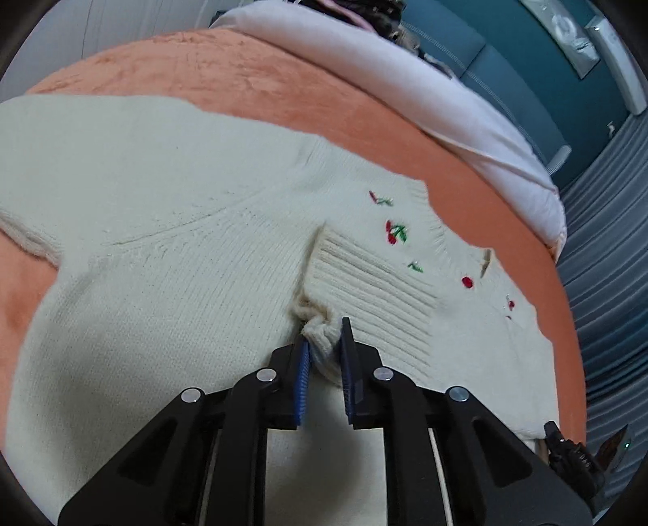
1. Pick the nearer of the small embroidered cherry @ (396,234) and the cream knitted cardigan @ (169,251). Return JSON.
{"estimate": "cream knitted cardigan"}
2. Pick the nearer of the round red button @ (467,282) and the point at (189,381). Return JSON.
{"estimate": "point at (189,381)"}
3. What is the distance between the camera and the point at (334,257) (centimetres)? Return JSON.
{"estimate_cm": 14}
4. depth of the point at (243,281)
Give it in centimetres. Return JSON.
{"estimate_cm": 11}
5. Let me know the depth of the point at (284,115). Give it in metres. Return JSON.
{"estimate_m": 0.24}
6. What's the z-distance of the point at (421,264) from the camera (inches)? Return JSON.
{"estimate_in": 7}
